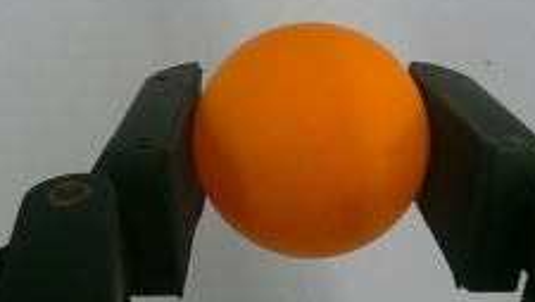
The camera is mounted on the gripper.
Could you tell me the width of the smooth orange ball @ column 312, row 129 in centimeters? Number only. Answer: 4.2
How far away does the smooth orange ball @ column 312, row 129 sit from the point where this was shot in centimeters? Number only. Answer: 8.6
